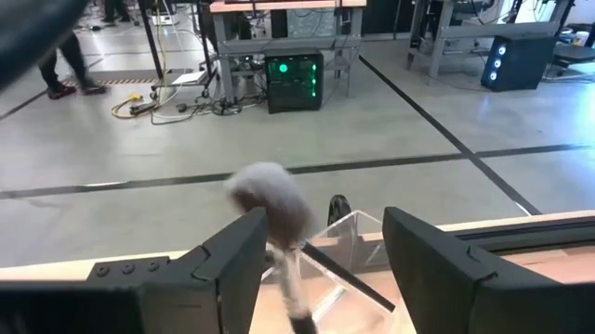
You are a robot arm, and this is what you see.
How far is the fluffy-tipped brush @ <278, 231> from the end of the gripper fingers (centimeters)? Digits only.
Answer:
5.0
